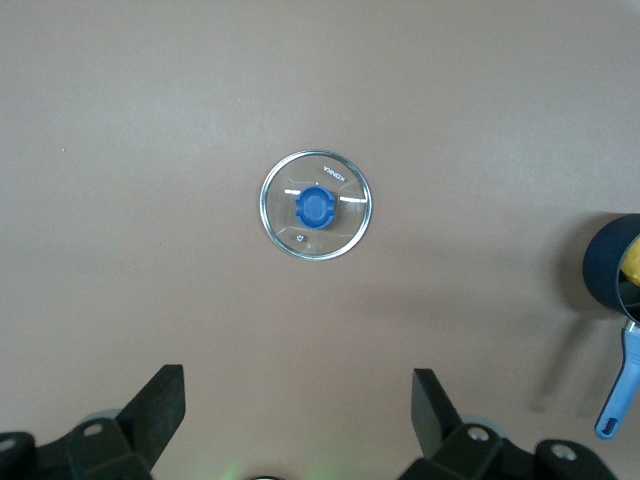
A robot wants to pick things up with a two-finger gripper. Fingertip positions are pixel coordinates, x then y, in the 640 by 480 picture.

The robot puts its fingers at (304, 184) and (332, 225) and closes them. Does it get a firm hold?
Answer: Yes

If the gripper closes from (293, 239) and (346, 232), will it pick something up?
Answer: No

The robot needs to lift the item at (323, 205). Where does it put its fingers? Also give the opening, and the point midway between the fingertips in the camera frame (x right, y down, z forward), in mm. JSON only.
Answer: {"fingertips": [[291, 194], [339, 218]], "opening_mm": 80, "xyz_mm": [-11, -56, 580]}

